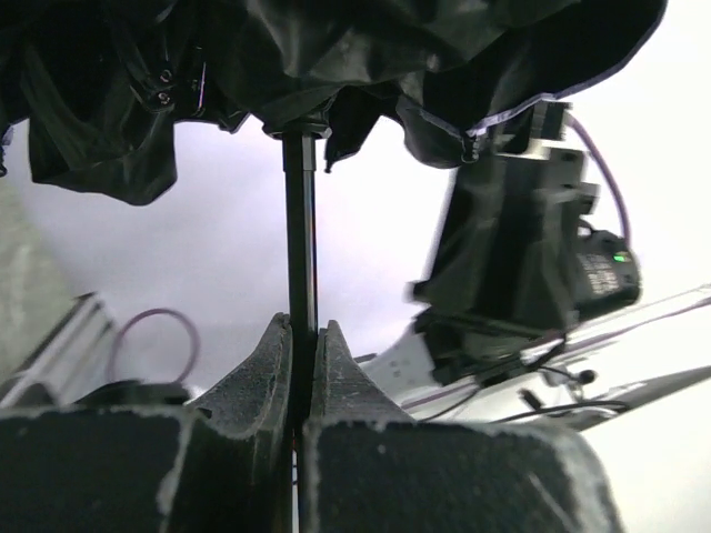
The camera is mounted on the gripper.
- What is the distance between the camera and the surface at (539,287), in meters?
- About 0.228 m.
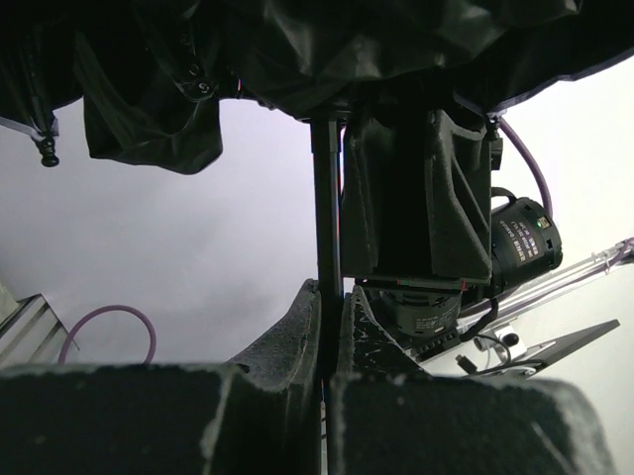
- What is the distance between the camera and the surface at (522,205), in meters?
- About 0.276 m.
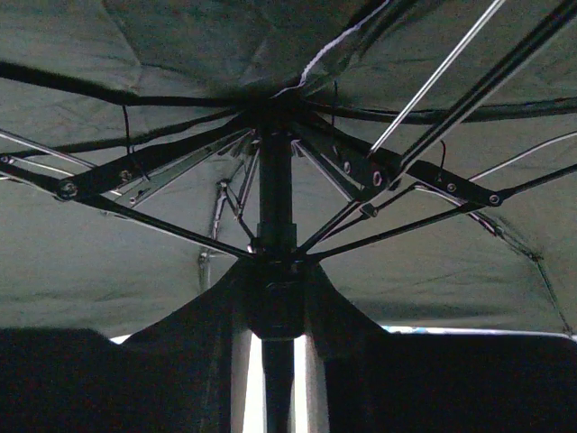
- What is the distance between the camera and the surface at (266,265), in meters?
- About 0.141 m.
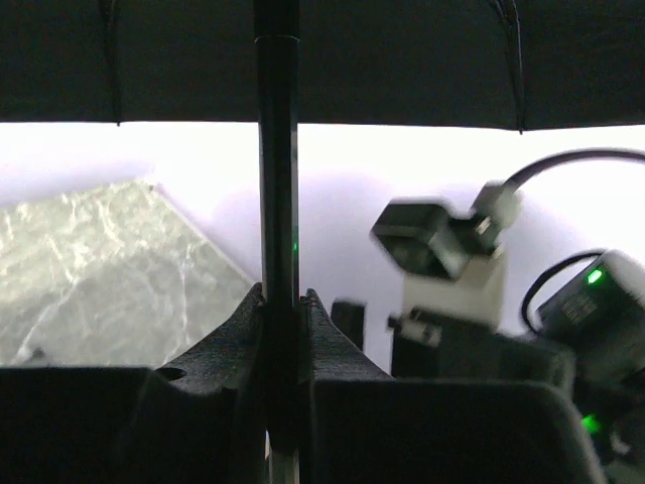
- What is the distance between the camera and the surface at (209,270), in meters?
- About 0.794 m.
